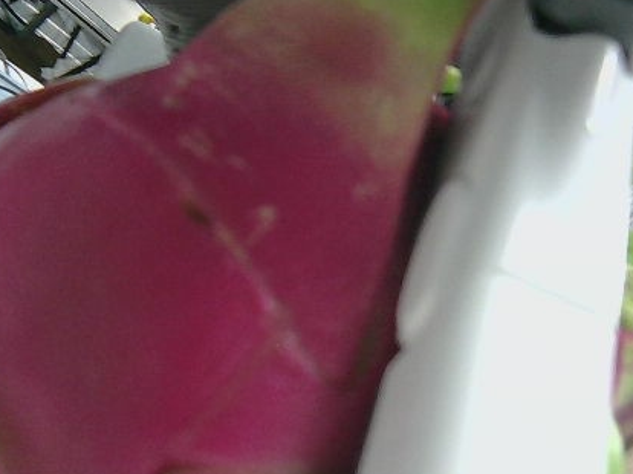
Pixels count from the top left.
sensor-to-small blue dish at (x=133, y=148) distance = not in this picture
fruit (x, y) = (x=118, y=308)
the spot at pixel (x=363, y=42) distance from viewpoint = 7.2 centimetres
